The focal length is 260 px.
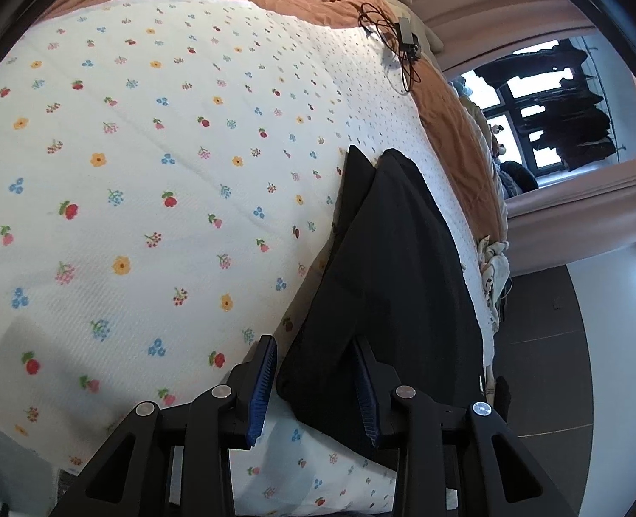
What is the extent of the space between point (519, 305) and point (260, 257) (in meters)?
2.287

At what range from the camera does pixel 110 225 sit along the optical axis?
7.5 centimetres

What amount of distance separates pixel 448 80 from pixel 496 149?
1.103 meters

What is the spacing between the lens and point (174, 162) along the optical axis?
0.103m

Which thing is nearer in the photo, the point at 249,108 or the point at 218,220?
the point at 218,220

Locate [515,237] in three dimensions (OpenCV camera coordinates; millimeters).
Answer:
(1487, -181, 1554)

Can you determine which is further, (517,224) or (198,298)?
(517,224)

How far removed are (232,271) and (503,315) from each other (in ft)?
7.113

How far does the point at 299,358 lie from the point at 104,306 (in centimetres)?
8.7

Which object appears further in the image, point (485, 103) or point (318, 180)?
point (485, 103)

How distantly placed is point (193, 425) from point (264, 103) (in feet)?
0.642

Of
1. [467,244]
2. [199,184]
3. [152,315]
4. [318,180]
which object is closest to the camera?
[152,315]

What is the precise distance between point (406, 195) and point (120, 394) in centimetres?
31.2

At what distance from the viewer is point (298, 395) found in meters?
0.115

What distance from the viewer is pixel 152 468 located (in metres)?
0.039

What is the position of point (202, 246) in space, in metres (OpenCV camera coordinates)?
(-0.050, -0.006, 0.106)

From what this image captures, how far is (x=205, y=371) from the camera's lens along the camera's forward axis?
0.091m

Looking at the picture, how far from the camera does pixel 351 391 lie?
0.454ft

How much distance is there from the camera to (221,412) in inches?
2.55

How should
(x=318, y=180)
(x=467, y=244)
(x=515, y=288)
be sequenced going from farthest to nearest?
(x=515, y=288) → (x=467, y=244) → (x=318, y=180)

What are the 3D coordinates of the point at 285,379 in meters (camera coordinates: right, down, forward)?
(-0.015, 0.057, 0.113)

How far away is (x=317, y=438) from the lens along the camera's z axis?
12.5 cm

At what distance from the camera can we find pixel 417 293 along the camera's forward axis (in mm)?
232
